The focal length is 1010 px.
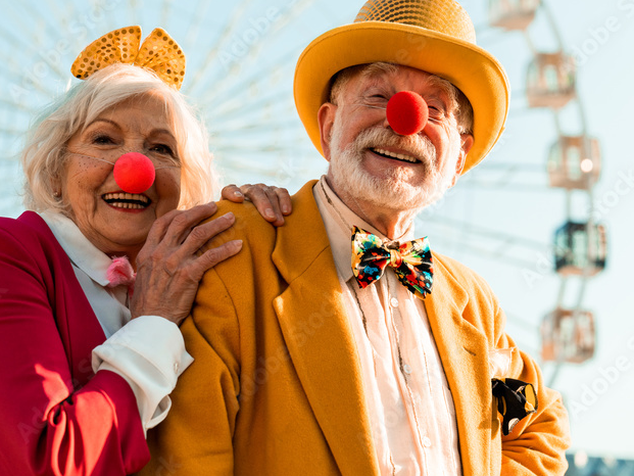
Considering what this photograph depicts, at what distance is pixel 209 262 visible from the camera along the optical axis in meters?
2.85

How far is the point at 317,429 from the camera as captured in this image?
2662mm

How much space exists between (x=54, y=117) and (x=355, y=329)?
1.28m

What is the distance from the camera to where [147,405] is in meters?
2.56

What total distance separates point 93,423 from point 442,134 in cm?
138

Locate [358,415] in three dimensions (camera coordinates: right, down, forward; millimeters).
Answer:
(110, 462, 2658)

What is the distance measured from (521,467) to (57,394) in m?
1.51

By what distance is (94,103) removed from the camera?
332 centimetres

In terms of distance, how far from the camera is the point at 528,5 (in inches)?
468

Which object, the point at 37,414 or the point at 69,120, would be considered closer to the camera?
the point at 37,414

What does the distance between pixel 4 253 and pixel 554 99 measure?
389 inches

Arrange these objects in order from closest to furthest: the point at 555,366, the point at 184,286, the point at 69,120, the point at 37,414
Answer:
the point at 37,414 → the point at 184,286 → the point at 69,120 → the point at 555,366

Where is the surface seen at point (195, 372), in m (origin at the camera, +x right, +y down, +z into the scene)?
(-0.32, 0.35, 2.65)

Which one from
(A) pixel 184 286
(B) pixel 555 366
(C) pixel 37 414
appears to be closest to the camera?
(C) pixel 37 414

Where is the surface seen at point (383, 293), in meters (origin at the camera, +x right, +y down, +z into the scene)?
(0.20, 0.17, 3.03)

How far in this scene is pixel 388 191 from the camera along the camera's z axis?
2992 mm

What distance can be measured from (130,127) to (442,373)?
129 centimetres

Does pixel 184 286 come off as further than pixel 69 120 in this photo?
No

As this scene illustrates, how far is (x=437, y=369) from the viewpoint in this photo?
9.78ft

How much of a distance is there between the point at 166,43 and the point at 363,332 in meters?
1.46

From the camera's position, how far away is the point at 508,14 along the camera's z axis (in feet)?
39.0

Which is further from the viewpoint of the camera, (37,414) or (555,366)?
(555,366)

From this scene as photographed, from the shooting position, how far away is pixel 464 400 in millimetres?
2923
